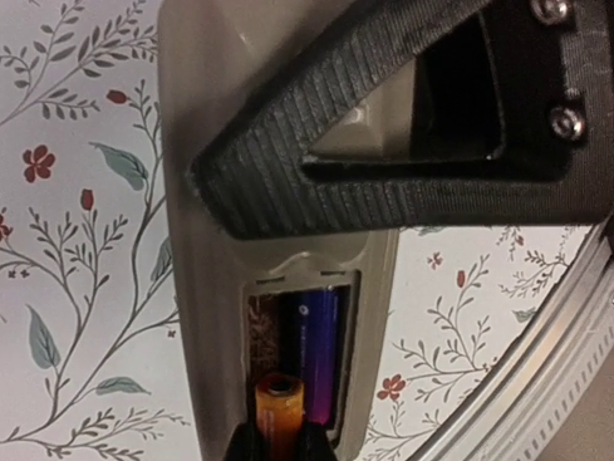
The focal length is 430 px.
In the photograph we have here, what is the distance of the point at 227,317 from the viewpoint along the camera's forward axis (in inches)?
3.18

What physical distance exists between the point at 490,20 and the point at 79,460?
246 mm

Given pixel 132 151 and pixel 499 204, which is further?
pixel 132 151

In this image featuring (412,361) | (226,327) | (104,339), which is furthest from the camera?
(412,361)

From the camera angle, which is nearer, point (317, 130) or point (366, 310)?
point (317, 130)

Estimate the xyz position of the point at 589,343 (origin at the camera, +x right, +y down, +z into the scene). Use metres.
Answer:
(0.259, 0.103, 0.325)

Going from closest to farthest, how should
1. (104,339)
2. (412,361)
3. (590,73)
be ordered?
(590,73)
(104,339)
(412,361)

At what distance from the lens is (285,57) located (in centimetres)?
6.4

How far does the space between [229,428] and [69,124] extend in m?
0.15

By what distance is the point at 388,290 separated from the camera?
9.4 cm

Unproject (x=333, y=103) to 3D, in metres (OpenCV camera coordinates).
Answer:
(0.004, -0.018, 0.061)

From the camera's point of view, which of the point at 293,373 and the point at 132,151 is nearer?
the point at 293,373

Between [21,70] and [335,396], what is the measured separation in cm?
19.0

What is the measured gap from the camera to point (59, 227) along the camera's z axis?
172mm

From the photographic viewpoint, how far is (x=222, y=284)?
0.255 ft

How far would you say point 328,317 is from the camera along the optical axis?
89 millimetres

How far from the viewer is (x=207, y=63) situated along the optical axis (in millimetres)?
63

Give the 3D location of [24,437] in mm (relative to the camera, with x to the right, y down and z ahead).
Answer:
(-143, 108, 168)

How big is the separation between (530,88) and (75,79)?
184mm

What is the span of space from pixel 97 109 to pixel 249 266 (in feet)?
0.47

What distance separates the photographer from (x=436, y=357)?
0.839ft

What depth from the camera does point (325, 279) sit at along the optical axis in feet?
0.27
